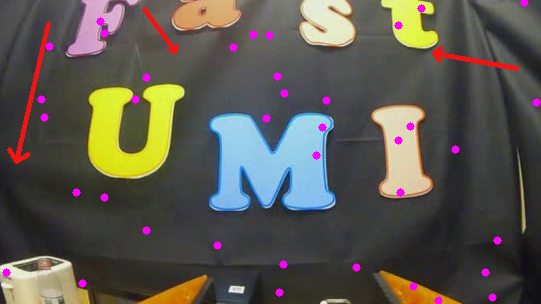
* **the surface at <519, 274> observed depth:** 72.3 cm
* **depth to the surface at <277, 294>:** 83.3 cm
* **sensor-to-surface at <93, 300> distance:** 52.3 cm
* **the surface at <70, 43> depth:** 97.1 cm
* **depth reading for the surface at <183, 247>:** 87.4 cm
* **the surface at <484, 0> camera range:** 87.6 cm
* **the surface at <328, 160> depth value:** 88.1 cm
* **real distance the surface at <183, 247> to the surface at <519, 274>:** 105.6 cm
